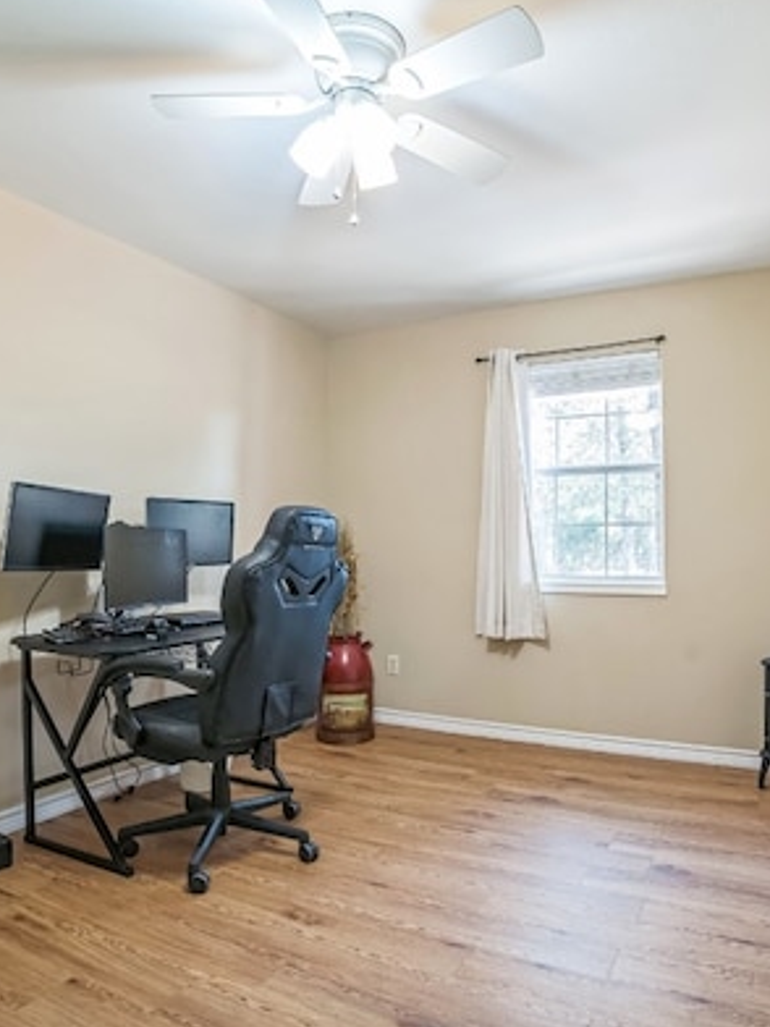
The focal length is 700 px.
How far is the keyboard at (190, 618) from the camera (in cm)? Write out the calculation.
Endpoints: (167, 620), (221, 616)
True span ≈ 23.1 cm
Apparent span = √((221 − 167)² + (620 − 616)²) = 54 px
Depth = focal length × true span / apparent span = 700 × 23.1 / 54 = 299.4 cm
